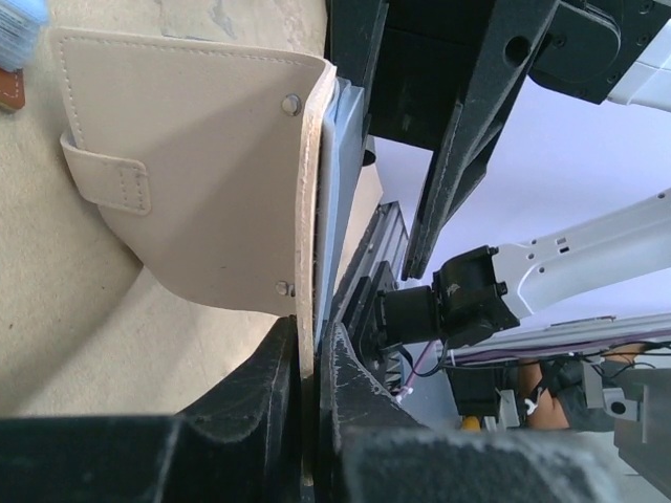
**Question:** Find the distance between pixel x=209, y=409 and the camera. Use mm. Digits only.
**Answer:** 75

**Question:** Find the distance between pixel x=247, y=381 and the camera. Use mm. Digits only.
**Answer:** 89

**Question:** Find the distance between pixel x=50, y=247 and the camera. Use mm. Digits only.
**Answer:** 167

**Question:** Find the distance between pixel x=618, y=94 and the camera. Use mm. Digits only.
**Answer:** 264

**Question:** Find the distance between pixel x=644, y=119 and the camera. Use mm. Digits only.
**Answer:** 629

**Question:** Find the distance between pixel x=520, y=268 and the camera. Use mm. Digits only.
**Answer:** 437

